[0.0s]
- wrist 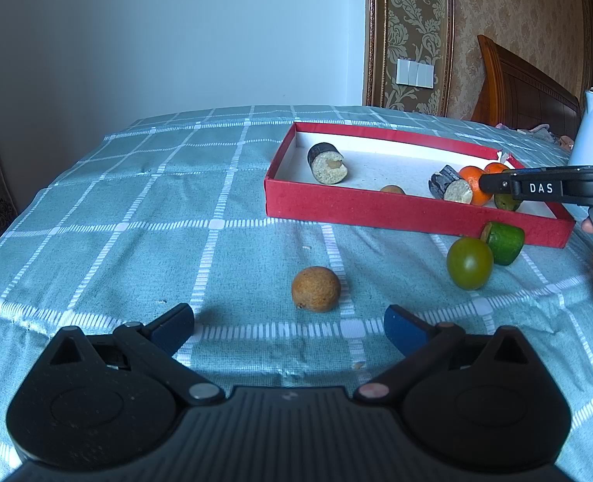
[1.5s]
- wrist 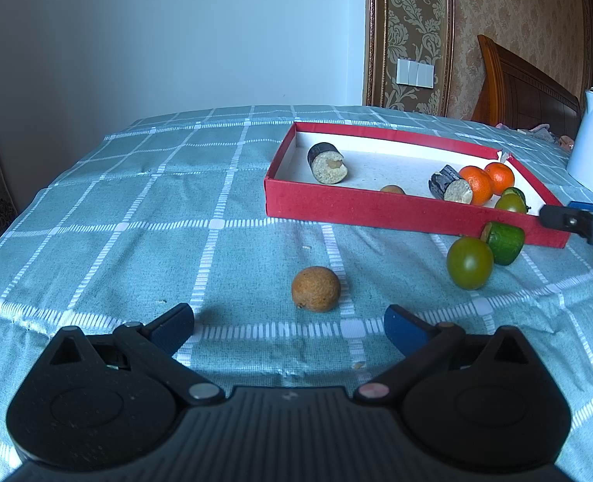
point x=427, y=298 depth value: 17.0 centimeters
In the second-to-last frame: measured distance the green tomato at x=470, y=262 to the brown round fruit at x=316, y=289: 10.1 centimeters
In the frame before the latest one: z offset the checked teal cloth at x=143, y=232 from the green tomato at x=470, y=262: 5.9 centimeters
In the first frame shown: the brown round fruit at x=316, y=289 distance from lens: 15.1 centimeters
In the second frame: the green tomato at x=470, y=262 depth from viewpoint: 16.1 centimeters
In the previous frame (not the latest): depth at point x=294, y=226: 23.0 centimeters
